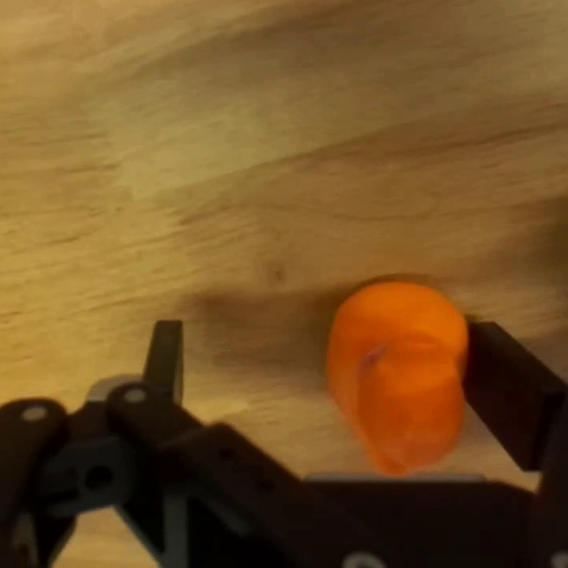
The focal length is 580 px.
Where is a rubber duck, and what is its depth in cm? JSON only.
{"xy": [402, 377], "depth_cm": 14.1}
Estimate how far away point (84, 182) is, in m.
0.169
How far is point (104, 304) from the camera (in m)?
0.183
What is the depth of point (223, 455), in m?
0.092
